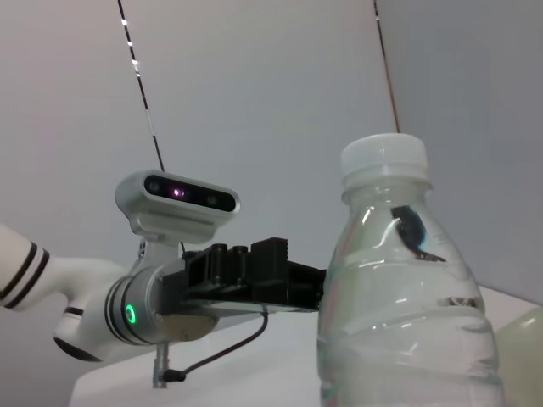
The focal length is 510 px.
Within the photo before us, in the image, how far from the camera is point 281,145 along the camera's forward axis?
82.7 centimetres

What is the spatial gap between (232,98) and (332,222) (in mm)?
261

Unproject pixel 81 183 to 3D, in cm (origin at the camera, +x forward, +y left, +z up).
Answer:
(76.6, 28.9, 3.1)

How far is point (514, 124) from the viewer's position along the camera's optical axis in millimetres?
606

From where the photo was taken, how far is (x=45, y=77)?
0.739m

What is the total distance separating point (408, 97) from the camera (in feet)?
2.659

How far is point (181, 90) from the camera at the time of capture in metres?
0.782

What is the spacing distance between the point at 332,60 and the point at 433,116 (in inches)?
7.40

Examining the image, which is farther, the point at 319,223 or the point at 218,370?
the point at 319,223

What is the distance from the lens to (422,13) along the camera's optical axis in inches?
28.48

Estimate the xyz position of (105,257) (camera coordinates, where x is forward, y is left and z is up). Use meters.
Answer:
(0.786, 0.261, -0.080)

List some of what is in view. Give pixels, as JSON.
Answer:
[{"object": "bottle", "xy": [406, 280]}]

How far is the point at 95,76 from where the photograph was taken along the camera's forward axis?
29.67 inches

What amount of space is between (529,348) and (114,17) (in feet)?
2.221

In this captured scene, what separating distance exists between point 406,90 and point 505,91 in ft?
0.719

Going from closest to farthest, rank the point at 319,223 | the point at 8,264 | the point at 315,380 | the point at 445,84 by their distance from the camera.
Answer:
the point at 8,264 → the point at 315,380 → the point at 445,84 → the point at 319,223

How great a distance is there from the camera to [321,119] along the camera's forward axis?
2.749 ft

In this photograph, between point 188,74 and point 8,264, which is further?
point 188,74
